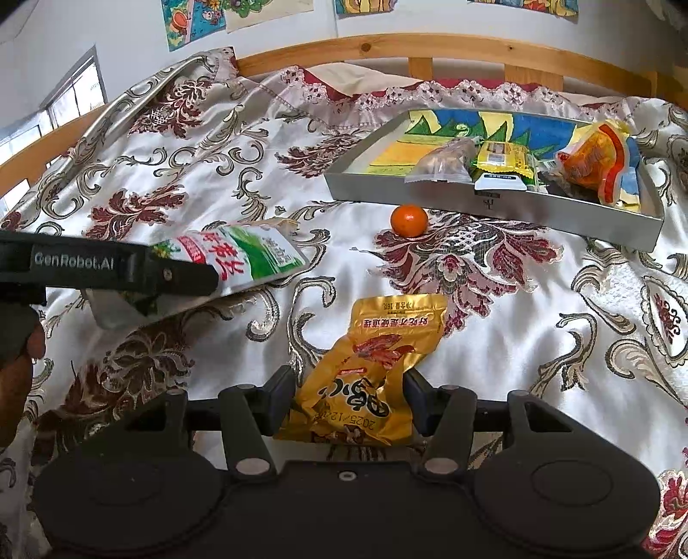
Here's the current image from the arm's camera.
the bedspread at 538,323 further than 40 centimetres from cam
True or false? False
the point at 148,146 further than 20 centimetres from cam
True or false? True
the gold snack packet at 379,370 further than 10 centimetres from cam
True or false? True
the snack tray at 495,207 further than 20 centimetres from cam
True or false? True
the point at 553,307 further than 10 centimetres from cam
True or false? True
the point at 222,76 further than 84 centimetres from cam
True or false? False
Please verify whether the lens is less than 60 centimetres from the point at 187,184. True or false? True
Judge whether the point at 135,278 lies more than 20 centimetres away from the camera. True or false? False
